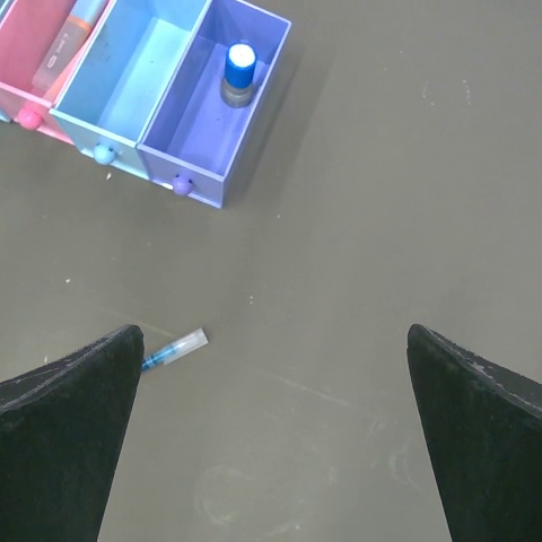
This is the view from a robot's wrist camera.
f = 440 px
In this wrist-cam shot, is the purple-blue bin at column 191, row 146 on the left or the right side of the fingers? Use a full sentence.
Compared with the jaws, the purple-blue bin at column 191, row 146 is off to the left.

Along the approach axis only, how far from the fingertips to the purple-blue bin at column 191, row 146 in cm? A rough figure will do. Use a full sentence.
The forward distance from the fingertips along the gripper's axis to the purple-blue bin at column 191, row 146 is 30 cm.

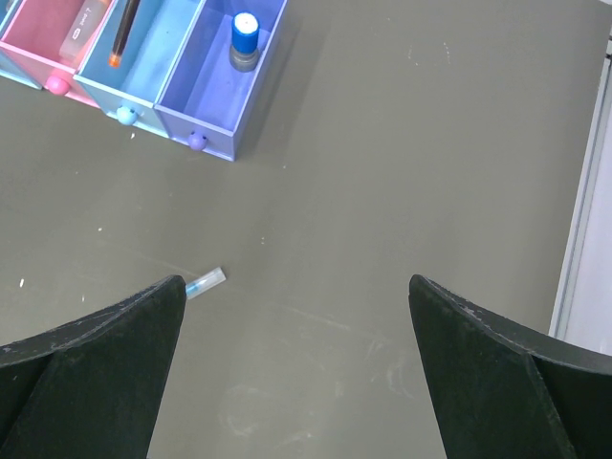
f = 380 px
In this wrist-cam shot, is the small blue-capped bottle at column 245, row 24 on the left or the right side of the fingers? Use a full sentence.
Compared with the jaws, the small blue-capped bottle at column 245, row 24 is off to the left.

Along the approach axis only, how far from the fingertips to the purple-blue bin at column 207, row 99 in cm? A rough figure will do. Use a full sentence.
The forward distance from the fingertips along the gripper's axis to the purple-blue bin at column 207, row 99 is 30 cm.

